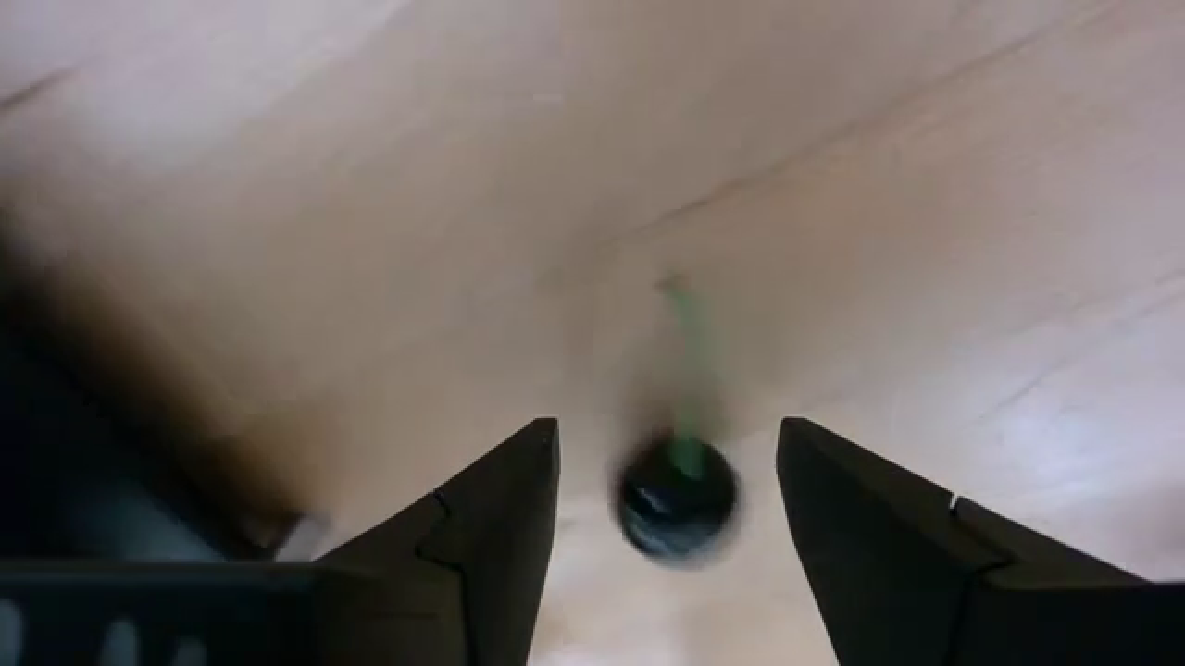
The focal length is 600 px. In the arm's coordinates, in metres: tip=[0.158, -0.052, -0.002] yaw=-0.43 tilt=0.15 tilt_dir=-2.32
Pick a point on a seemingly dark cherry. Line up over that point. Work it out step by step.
Seemingly dark cherry: at (676, 498)
Where the gripper would land: (652, 412)
Offset right in the image ≈ 0.005 m
Offset up in the image ≈ -0.015 m
Image right, in the arm's axes = (cos(yaw), sin(yaw)) = (cos(-0.43), sin(-0.43)) = (0.909, -0.417)
Image up, in the arm's axes = (-sin(yaw), cos(yaw)) = (0.417, 0.909)
Move = offset right · image right + offset up · image up = 0.005 · (0.909, -0.417) + (-0.015) · (0.417, 0.909) = (-0.002, -0.016) m
Goal = tip + move = (0.158, -0.052) + (-0.002, -0.016) = (0.156, -0.068) m
Distance to move = √((-0.002)² + (-0.016)²) = 0.016 m
Lined up before moving (within 0.02 m)? 0.016 < 0.02, so yes
